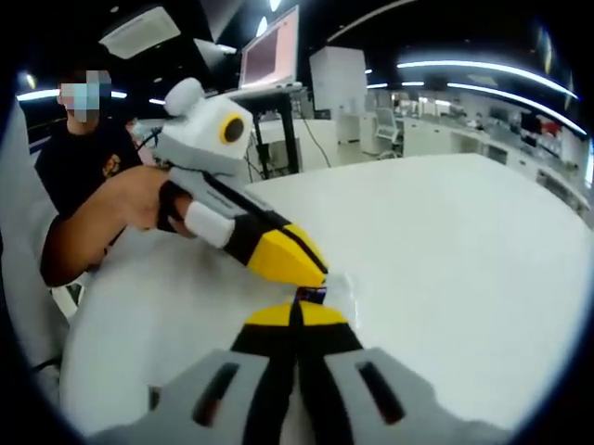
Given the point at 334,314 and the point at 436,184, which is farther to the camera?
the point at 436,184

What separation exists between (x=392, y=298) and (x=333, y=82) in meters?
4.644

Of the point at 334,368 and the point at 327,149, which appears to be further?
the point at 327,149

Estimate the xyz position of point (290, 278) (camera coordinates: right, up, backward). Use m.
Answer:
(-0.003, -0.037, -0.123)

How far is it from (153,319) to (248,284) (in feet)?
0.304

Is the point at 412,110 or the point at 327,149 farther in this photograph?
the point at 412,110

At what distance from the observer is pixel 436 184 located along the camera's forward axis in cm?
27.0

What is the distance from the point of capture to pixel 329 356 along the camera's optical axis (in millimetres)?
63

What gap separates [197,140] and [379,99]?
5.671 meters

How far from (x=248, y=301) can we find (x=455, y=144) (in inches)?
104.30

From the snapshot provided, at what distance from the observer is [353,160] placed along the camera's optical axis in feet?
10.053

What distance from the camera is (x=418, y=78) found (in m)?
3.347

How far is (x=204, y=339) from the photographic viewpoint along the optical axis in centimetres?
10.4

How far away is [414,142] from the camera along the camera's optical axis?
84.59 inches

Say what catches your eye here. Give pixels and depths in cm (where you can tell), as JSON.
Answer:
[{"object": "small clear-wrapped packet", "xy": [319, 295]}, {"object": "white table", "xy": [445, 241], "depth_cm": 15.6}]

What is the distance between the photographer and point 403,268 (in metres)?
0.140

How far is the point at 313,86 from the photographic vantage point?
4.113 meters

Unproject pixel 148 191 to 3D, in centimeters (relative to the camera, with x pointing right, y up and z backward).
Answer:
(-13.7, 2.7, -14.1)
